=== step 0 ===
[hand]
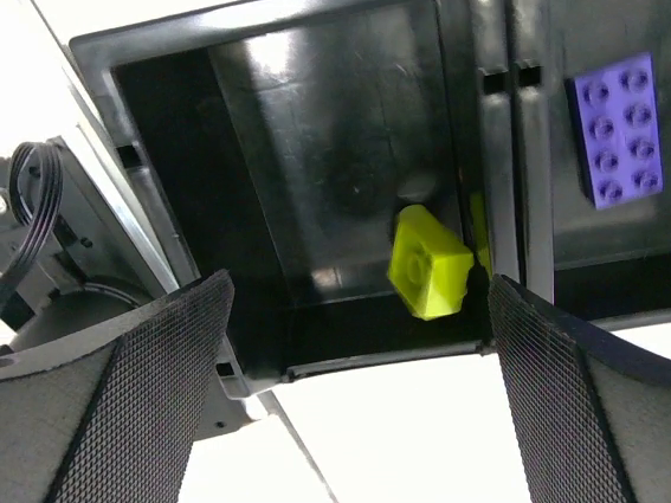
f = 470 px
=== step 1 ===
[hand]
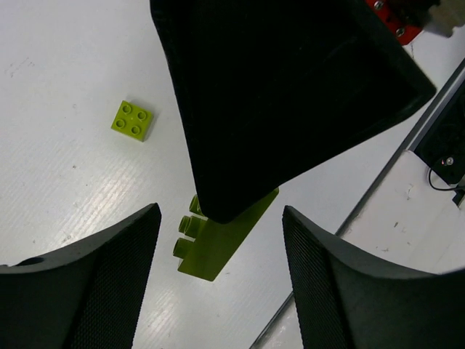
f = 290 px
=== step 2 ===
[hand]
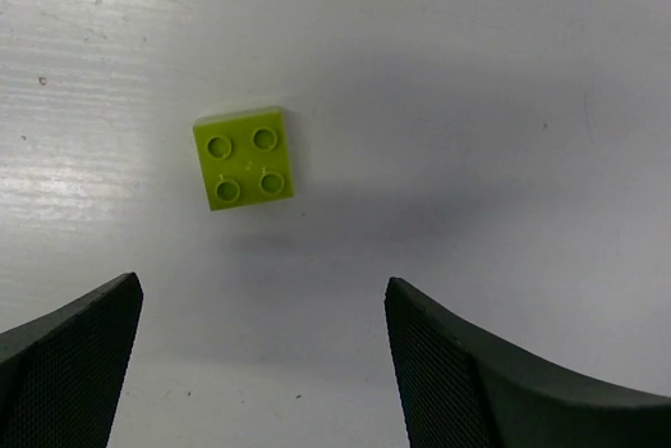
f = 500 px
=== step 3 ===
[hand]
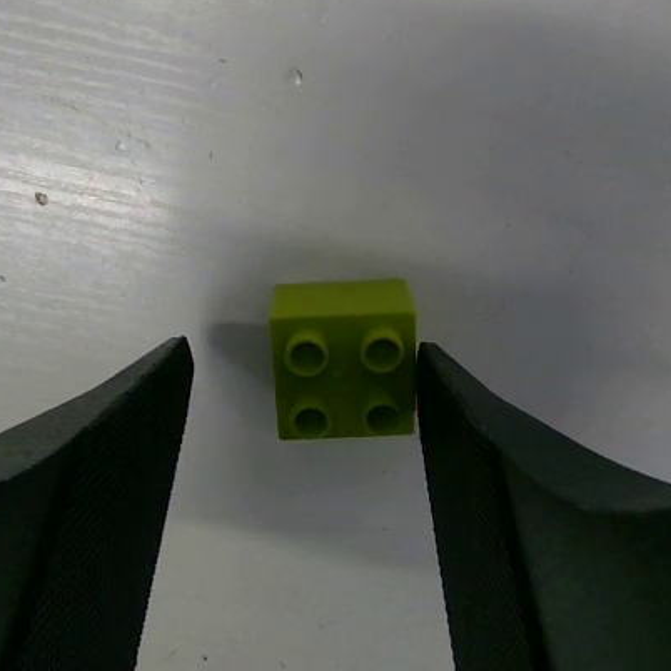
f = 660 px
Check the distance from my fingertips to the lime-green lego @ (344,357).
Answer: 1.4 centimeters
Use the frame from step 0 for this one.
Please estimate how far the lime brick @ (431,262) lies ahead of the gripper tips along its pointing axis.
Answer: 3.8 centimeters
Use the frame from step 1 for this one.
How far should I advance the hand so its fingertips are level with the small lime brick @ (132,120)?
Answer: 14.4 centimeters
